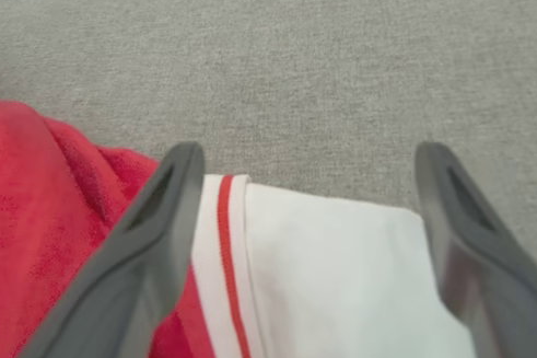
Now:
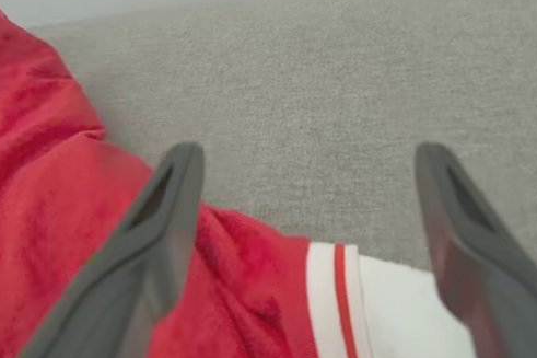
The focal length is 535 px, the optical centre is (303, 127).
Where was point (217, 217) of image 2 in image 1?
[103, 155]
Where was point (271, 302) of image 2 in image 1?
hidden
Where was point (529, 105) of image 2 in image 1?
[445, 32]
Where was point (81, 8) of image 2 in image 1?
out of view
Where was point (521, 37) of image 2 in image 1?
out of view
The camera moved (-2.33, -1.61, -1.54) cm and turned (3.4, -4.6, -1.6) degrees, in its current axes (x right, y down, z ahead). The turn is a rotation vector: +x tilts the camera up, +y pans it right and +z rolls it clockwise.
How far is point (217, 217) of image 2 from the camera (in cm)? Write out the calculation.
Same point in image 1: (103, 155)
Lens distortion: small
Without the rotation = (103, 155) rotated by (-3.4, 4.6, 1.6) degrees = (149, 181)
Disparity in x = 149 - 217 = -68 px
Pixels from centre = 149 - 303 = -154 px
Depth = (focal length · move right - pixels from centre · move ahead) / disparity = (535 · (-2.33) - (-154) · (-1.54)) / (-68) = (-1246.55 - 237.16) / (-68) = -1483.71 / (-68) = 21.8 cm
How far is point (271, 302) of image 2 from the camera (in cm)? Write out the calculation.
Same point in image 1: hidden, so can't triangulate
Depth by eye ≈ 17.6 cm
